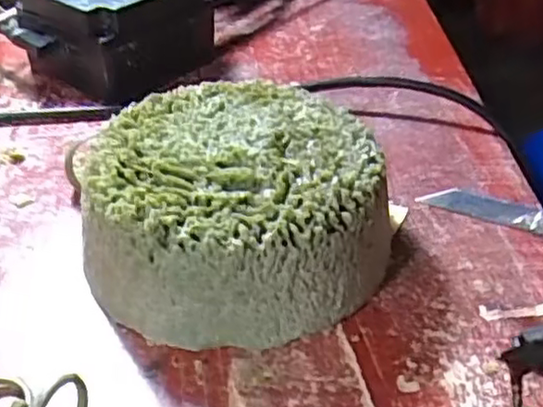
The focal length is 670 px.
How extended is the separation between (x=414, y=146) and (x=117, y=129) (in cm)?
14.0

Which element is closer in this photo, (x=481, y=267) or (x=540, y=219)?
(x=540, y=219)

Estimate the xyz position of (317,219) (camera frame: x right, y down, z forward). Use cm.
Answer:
(1.4, 0.5, 20.1)

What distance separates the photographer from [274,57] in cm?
38.5

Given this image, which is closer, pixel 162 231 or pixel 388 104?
pixel 162 231

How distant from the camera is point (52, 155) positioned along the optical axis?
305mm

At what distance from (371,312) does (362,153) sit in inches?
2.12

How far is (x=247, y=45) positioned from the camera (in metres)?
0.40

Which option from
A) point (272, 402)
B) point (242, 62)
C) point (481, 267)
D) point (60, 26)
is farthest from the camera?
point (242, 62)

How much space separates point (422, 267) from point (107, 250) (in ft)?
0.37

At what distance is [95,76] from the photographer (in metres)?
0.34

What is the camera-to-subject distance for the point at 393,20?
1.406 ft

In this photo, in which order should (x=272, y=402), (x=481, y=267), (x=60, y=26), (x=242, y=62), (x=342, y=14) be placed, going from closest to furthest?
(x=272, y=402), (x=481, y=267), (x=60, y=26), (x=242, y=62), (x=342, y=14)

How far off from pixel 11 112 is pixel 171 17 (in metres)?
0.09

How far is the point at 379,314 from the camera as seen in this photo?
0.23 metres

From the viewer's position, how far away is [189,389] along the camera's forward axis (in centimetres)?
20.2

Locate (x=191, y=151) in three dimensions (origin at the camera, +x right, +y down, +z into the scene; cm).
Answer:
(-2.7, -1.7, 22.2)

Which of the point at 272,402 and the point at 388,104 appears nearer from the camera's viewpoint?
the point at 272,402

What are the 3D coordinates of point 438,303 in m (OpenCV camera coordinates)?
(0.057, 0.034, 0.232)

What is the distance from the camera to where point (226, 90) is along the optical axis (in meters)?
0.26

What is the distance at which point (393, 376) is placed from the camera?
0.21 meters

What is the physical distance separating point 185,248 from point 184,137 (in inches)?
1.91
